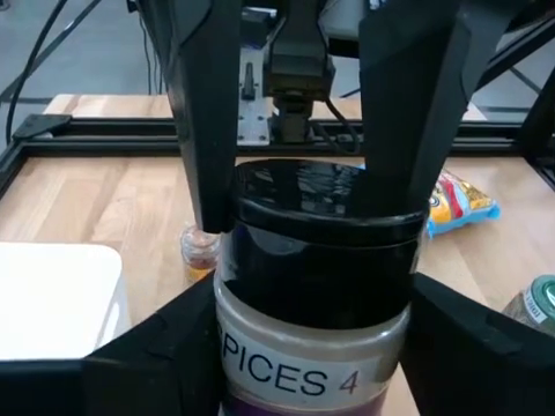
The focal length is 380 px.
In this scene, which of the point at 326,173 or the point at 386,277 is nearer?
the point at 386,277

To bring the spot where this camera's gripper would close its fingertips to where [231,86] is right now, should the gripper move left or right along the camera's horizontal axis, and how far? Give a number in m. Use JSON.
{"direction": "left", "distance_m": 0.017}

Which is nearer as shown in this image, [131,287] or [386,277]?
[386,277]

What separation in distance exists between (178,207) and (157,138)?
13.1 centimetres

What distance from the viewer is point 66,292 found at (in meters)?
0.266

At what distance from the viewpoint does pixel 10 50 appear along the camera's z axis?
2688 mm

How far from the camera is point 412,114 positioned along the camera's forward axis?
0.094 metres

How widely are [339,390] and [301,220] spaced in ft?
0.117

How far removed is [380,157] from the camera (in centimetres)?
10.3

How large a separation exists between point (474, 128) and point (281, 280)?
619 mm

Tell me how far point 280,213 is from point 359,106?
0.607m

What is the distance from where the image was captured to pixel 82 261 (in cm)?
28.4

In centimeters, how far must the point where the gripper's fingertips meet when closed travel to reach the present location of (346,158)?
44.1

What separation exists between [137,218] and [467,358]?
0.413 m

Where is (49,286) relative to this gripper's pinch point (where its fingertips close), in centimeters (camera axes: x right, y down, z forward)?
(-17.6, 3.7, 16.1)

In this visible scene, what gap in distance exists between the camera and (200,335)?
70 mm

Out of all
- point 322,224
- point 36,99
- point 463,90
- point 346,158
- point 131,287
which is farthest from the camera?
point 36,99

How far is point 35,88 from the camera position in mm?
2305

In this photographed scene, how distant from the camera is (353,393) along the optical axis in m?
0.075

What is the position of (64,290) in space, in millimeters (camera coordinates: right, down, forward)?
(-155, 60, 267)

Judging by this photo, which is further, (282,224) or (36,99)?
(36,99)

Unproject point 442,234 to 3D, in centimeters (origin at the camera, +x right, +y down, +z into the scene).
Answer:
(19.3, 3.1, 44.1)

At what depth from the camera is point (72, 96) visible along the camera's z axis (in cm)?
61.7

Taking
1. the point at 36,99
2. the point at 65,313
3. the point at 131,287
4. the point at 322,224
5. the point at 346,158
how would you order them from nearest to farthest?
the point at 322,224 → the point at 65,313 → the point at 131,287 → the point at 346,158 → the point at 36,99

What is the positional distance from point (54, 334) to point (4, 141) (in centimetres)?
215.7

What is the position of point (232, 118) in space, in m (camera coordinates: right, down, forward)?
(-0.009, -0.018, 0.074)

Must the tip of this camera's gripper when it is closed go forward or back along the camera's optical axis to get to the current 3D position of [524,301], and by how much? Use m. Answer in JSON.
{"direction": "forward", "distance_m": 0.155}
